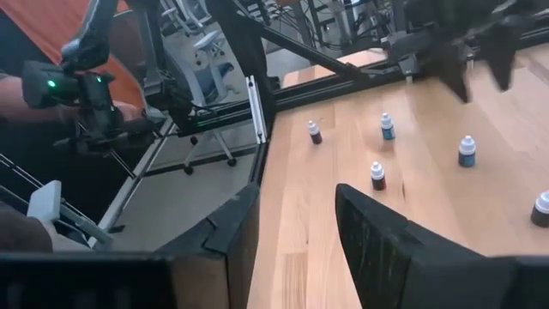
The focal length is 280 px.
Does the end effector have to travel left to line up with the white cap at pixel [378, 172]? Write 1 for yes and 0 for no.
0
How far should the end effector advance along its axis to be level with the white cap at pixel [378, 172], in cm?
25.9 centimeters along the approach axis.
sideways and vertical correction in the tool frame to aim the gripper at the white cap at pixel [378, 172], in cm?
It's 13.5 centimeters right and 10.5 centimeters down.
